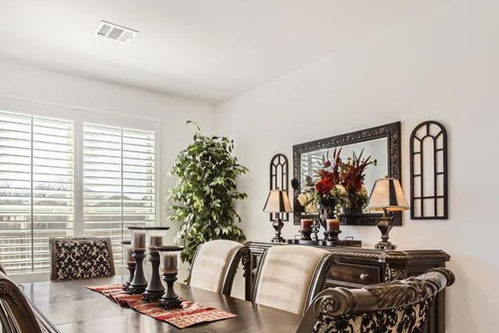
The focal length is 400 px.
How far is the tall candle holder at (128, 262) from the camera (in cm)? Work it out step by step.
Opposite edges: (125, 240), (126, 291)
Real size ≈ 31.3 cm
Apparent size = √((126 − 125)² + (291 − 240)²) = 51 px
Distance = focal length × real size ÷ apparent size = 400 × 31.3 ÷ 51 = 245.5 cm
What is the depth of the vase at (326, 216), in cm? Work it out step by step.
Opposite edges: (327, 205), (328, 229)
Real size ≈ 20.0 cm
Apparent size = √((328 − 327)² + (229 − 205)²) = 24 px
Distance = focal length × real size ÷ apparent size = 400 × 20.0 ÷ 24 = 333.3 cm
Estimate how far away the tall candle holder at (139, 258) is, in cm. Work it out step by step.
Opposite edges: (138, 226), (137, 294)
Real size ≈ 39.1 cm
Apparent size = √((138 − 137)² + (294 − 226)²) = 68 px
Distance = focal length × real size ÷ apparent size = 400 × 39.1 ÷ 68 = 230.0 cm
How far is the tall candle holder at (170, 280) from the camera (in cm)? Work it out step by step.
Opposite edges: (170, 245), (170, 309)
Real size ≈ 31.0 cm
Apparent size = 309 − 245 = 64 px
Distance = focal length × real size ÷ apparent size = 400 × 31.0 ÷ 64 = 193.8 cm
